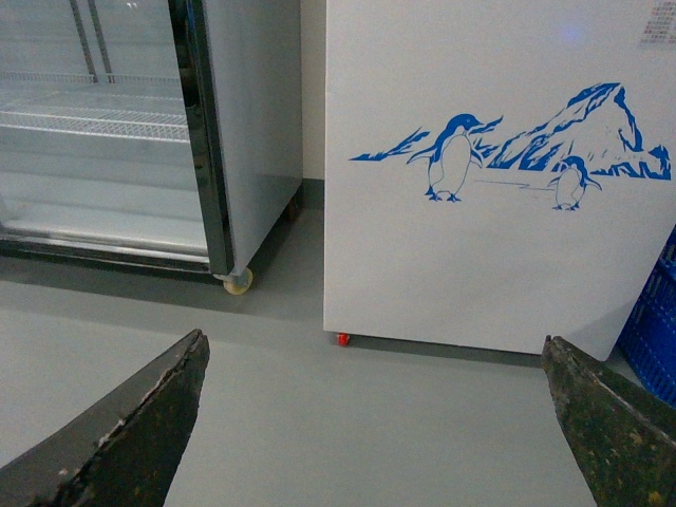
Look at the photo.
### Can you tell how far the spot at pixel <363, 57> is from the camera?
52.2 cm

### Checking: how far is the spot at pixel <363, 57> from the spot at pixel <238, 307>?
58.0 cm

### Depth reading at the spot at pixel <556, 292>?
66.4 cm

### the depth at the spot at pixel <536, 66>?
50.4 cm

